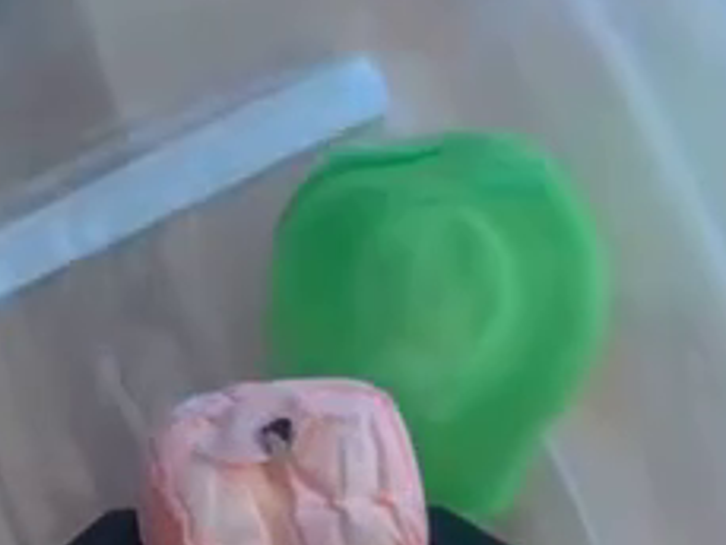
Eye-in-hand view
[request] I want the one farther from the camera, the spot at (537, 407) or the spot at (30, 365).
[reply] the spot at (30, 365)
[request] If I drew a straight line from the spot at (30, 365) to the spot at (565, 137), how long would it be?
[reply] 10.3 cm
[request] Camera-to-spot at (14, 384) range?
[reply] 17.6 cm
[request] If I'm looking through this camera, how far away is the spot at (686, 400)?
[reply] 18.5 cm
